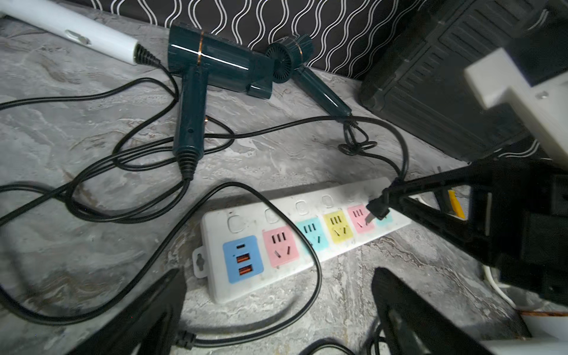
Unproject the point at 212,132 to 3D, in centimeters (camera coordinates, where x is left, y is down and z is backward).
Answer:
(9.6, -4.7, -28.3)

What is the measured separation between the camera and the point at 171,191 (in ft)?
0.69

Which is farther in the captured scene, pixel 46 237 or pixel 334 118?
pixel 334 118

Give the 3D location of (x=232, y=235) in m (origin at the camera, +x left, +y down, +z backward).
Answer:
(0.047, 0.063, -0.198)

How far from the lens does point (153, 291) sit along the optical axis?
0.07 m

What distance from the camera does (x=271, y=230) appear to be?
0.709ft

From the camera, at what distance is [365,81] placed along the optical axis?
0.47m

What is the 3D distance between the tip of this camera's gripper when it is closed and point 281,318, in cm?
14.6

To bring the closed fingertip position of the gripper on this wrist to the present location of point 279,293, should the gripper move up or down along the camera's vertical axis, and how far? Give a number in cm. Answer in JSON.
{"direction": "down", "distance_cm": 7.8}

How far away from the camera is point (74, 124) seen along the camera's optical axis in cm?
21.9

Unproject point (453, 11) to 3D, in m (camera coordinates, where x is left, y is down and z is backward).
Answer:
(-0.278, -0.232, -0.315)

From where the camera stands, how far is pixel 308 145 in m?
0.35

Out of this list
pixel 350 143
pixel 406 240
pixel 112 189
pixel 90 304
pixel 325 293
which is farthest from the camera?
pixel 350 143

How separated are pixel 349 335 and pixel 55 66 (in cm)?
45.7

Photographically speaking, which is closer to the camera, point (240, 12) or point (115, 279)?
point (115, 279)

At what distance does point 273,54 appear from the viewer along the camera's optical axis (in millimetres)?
365

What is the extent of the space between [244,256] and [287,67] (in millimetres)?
312

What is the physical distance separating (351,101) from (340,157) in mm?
191

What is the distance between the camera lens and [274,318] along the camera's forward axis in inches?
8.00

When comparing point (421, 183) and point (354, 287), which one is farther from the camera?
point (354, 287)

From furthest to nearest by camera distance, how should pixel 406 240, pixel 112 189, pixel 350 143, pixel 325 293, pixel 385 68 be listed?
pixel 385 68, pixel 350 143, pixel 406 240, pixel 325 293, pixel 112 189

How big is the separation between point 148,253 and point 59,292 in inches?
2.37

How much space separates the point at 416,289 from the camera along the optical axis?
0.29 m

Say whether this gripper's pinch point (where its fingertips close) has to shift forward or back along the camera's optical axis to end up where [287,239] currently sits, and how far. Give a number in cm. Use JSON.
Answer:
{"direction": "forward", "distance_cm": 12.2}

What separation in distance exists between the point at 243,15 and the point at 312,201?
0.38 metres

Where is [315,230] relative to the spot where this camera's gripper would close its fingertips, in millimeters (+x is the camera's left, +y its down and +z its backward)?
(-42, 19, -140)

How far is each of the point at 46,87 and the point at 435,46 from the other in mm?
571
